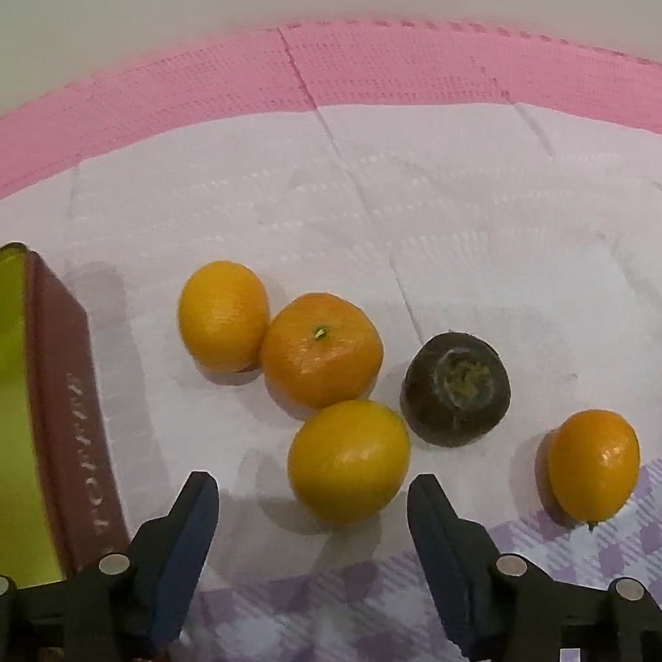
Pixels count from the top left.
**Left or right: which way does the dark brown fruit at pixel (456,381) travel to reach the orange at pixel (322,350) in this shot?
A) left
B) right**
A

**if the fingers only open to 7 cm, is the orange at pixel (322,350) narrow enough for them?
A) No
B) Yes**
B

